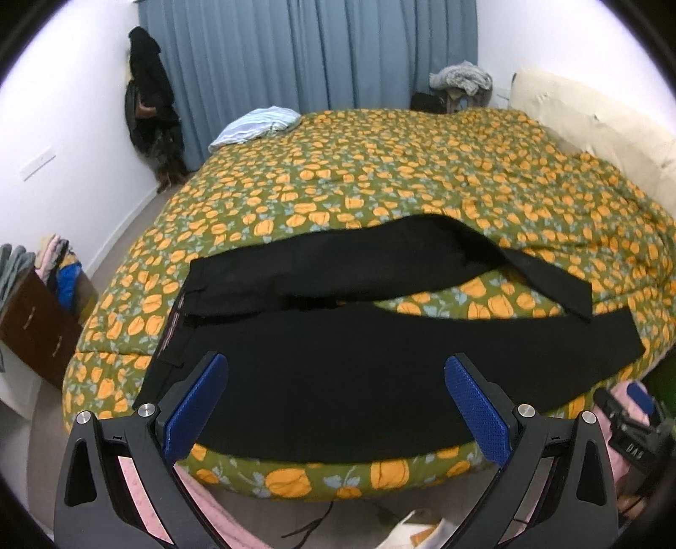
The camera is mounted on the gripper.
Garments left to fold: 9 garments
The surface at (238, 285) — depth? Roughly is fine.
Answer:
42 centimeters
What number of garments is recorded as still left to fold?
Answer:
9 garments
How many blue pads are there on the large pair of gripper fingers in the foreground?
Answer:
There are two blue pads on the large pair of gripper fingers.
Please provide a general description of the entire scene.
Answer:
The scene shows a bedroom in which a large bed is covered with a green bedspread bearing a yellow-orange pattern, and a pair of black trousers is laid out on top. Blue-grey curtains hang along the far side, with dark clothing hanging by the white wall on the left. Folded clothes rest on a dark brown piece of furniture at the left, and gripper fingers with blue pads are visible in the foreground.
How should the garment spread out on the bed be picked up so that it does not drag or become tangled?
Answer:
It should be grasped firmly at the waistband and lifted slowly so that the legs hang freely.
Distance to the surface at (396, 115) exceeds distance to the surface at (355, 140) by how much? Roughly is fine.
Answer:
33 centimeters
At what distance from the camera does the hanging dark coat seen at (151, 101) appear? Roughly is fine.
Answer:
139 centimeters
